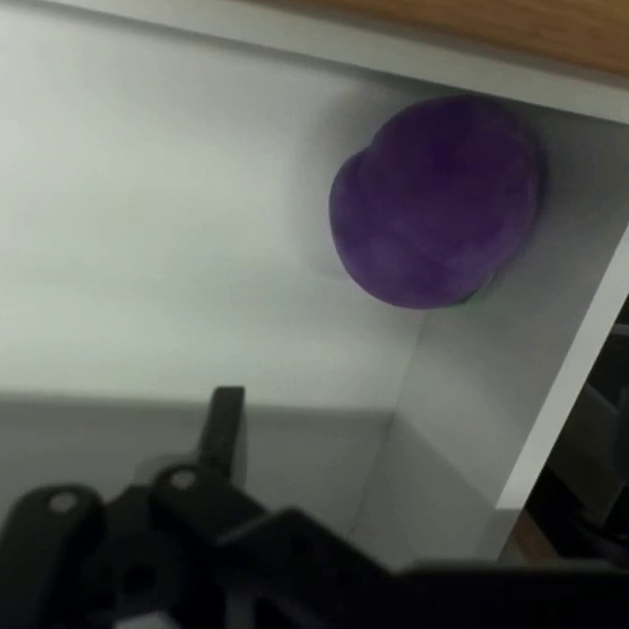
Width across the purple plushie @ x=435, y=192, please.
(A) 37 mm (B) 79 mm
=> B
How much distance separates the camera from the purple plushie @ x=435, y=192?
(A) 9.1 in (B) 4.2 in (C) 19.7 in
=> A
